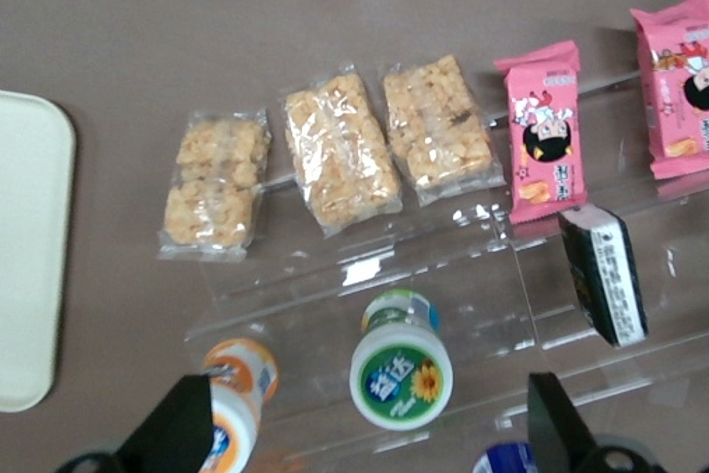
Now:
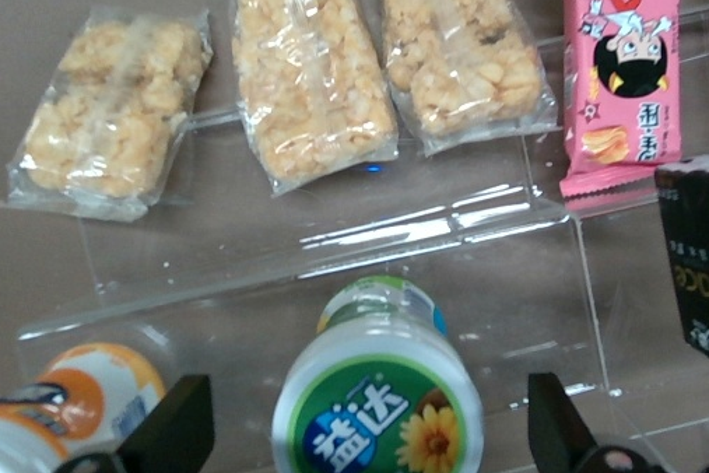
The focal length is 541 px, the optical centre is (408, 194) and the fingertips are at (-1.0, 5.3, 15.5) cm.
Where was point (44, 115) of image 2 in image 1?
[173, 197]
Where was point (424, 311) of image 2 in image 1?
[423, 312]
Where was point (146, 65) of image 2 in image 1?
[232, 156]
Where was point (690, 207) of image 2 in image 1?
[571, 244]
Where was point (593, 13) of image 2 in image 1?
[521, 109]
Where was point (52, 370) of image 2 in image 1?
[216, 357]
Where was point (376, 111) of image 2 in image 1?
[386, 180]
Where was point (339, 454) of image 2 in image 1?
[382, 391]
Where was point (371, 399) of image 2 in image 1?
[396, 364]
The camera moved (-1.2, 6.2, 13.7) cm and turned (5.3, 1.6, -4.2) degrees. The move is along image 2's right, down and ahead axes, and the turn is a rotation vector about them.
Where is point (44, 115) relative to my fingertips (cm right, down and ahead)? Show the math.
In image 1: (173, 197)
Lens distortion: small
Corrected for the turn = (173, 197) rotated by (-5.3, -1.6, 4.2) degrees = (153, 229)
Shift in y = 229 - 115 = 114 px
Pixels from centre = 229 - 194 = 35 px
Depth = (focal length · move down - pixels from centre · move ahead) / shift = (541 · 6.2 - 35 · 13.7) / 114 = (3354.2 - 479.5) / 114 = 2874.7 / 114 = 25.2 cm
Right of the camera ≈ -17.2 cm
Down from the camera ≈ -3.7 cm
Offset = (right, down, depth) - fingertips = (-17.2, -3.7, 25.2) - (-1.0, 5.3, 15.5) = (-16.2, -9.0, 9.7) cm
Between the fingers? no
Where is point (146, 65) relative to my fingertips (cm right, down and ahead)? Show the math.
In image 1: (232, 156)
Lens distortion: small
Corrected for the turn = (232, 156) rotated by (-5.3, -1.6, 4.2) degrees = (217, 193)
Shift in y = 193 - 65 = 128 px
Pixels from centre = 193 - 194 = -1 px
Depth = (focal length · move down - pixels from centre · move ahead) / shift = (541 · 6.2 - (-1) · 13.7) / 128 = (3354.2 - (-13.7)) / 128 = 3367.9 / 128 = 26.3 cm
Right of the camera ≈ -12.9 cm
Down from the camera ≈ -6.3 cm
Offset = (right, down, depth) - fingertips = (-12.9, -6.3, 26.3) - (-1.0, 5.3, 15.5) = (-11.9, -11.6, 10.8) cm
Between the fingers? no
